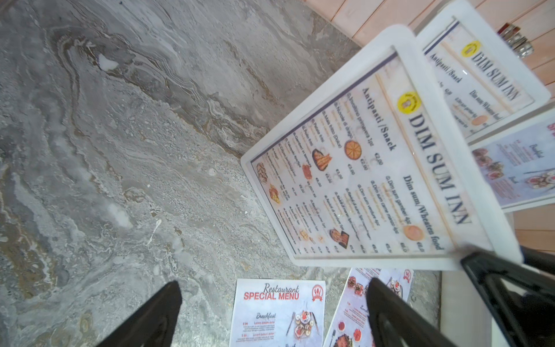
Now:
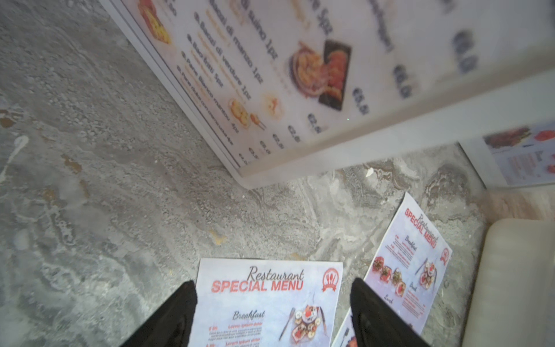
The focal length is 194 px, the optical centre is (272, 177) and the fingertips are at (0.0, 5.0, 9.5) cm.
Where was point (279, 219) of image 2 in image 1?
[280, 253]
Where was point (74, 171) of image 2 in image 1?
[178, 234]
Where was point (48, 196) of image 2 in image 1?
[167, 247]
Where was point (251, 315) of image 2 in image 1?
[267, 315]
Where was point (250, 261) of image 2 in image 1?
[264, 280]
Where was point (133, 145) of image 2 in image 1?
[203, 218]
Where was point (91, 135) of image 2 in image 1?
[186, 215]
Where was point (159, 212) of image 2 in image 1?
[215, 252]
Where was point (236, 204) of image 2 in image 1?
[255, 245]
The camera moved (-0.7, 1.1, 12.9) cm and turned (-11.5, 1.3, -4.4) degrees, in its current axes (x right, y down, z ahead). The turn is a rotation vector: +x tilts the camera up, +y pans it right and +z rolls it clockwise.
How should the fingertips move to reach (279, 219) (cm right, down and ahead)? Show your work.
Match in image 1: (280, 253)
Lens distortion: small
Without the rotation = (280, 253) rotated by (11.5, -1.3, 4.4) degrees = (271, 211)
Shift in x = 271 − 279 = -8 px, too small to triangulate
Depth ≈ 16.8 cm
Right of the camera ≈ 0.5 cm
Down from the camera ≈ 3.4 cm
From the fingertips = (right, down, depth) − fingertips = (0.5, 3.4, 16.8) − (0.0, 5.0, 9.5) = (0.5, -1.6, 7.3) cm
Between the fingers? no
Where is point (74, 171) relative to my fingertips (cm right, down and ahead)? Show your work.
Match in image 1: (178, 234)
Lens distortion: small
Without the rotation = (178, 234) rotated by (11.5, -1.3, 4.4) degrees = (173, 187)
Shift in x = 173 − 74 = 99 px
Pixels from centre = 173 − 272 = -99 px
Depth = (focal length × move right − pixels from centre × move ahead) ÷ shift = (194 × (-0.7) − (-99) × 12.9) ÷ 99 = (-135.8 − (-1277.1)) ÷ 99 = 1141.3 ÷ 99 = 11.5 cm
Right of the camera = (x − centre x) × depth ÷ focal length = (74 − 272) × 11.5 ÷ 194 = -11.7 cm
Down from the camera = (y − centre y) × depth ÷ focal length = (171 − 177) × 11.5 ÷ 194 = -0.4 cm
From the fingertips = (right, down, depth) − fingertips = (-11.7, -0.4, 11.5) − (0.0, 5.0, 9.5) = (-11.7, -5.4, 2.0) cm
Between the fingers? no
